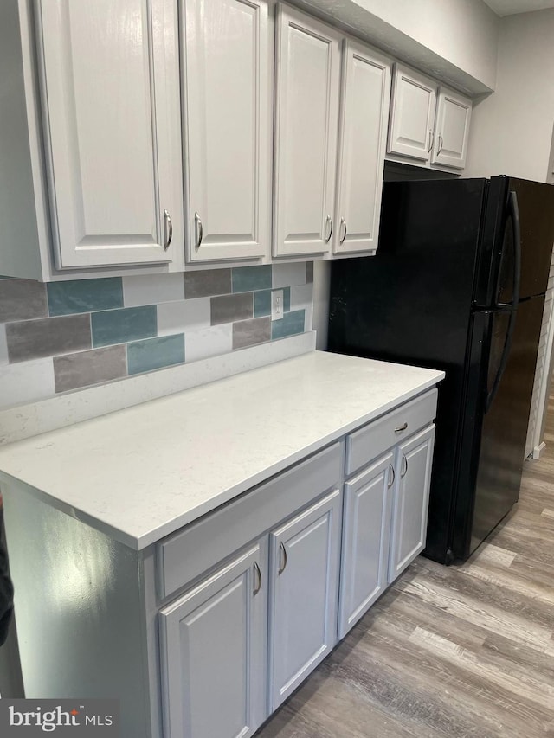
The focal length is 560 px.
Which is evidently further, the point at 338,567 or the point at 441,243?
the point at 441,243

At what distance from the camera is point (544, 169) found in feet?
9.21

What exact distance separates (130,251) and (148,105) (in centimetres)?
34

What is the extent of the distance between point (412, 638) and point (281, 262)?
143cm

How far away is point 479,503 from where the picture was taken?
2.44 meters

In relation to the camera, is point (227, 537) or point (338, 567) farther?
point (338, 567)

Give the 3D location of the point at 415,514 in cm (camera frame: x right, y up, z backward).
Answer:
(56, -59, -227)

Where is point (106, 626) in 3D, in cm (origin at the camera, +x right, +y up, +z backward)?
(-37, -56, -122)

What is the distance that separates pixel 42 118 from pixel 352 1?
1090 millimetres

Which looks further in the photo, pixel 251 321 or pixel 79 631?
pixel 251 321

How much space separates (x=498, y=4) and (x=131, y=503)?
2.80 meters

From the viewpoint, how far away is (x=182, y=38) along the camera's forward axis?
1375 mm

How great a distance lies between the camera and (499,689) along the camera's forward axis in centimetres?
184

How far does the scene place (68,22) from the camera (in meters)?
1.15

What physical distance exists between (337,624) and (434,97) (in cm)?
220

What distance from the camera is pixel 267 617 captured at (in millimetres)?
1473

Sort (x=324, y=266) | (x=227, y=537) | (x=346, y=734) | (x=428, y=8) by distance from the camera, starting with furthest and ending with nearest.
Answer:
1. (x=324, y=266)
2. (x=428, y=8)
3. (x=346, y=734)
4. (x=227, y=537)

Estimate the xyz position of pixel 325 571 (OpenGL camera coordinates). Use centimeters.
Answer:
(15, -62, -171)

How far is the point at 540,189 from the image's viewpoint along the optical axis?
2344mm

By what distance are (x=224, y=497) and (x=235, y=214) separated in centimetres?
83

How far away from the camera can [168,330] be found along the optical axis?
73.7 inches

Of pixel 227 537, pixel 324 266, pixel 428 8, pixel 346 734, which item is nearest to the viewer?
pixel 227 537

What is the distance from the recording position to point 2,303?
1411 mm
